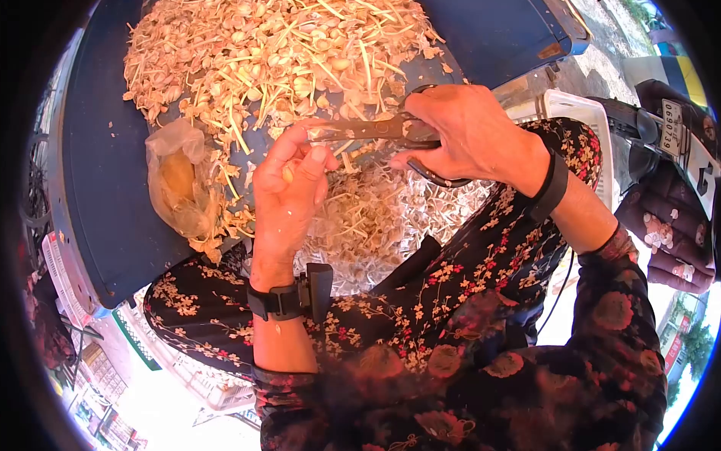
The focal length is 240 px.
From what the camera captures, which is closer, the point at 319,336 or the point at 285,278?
the point at 285,278

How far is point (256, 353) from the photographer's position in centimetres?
21.8

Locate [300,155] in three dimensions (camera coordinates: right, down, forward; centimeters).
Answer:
(-6.0, -7.0, 22.1)

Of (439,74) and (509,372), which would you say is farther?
(439,74)

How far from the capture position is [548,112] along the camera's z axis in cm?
33.9

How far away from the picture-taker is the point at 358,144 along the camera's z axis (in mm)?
350

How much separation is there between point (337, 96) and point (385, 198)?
235mm

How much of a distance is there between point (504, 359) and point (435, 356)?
8.3 cm

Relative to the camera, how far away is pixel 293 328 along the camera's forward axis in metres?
0.230

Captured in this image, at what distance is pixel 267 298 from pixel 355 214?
0.975 ft

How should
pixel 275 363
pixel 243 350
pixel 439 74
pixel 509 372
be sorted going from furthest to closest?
pixel 439 74 > pixel 243 350 > pixel 275 363 > pixel 509 372

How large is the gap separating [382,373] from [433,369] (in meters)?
0.063

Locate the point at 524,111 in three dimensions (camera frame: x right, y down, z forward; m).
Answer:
(0.398, -0.285, 0.418)

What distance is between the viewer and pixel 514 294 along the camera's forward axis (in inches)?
10.29

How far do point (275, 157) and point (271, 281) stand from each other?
115 millimetres

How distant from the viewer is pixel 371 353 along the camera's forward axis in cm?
26.3

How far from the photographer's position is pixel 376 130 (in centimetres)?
19.8

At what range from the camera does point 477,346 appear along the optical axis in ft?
0.752

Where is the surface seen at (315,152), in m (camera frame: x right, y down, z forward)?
(-0.041, -0.065, 0.201)

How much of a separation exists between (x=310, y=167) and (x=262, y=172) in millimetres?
45

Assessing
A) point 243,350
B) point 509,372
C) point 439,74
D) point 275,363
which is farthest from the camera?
point 439,74

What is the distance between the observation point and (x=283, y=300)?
218mm

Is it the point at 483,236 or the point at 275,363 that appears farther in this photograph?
the point at 483,236
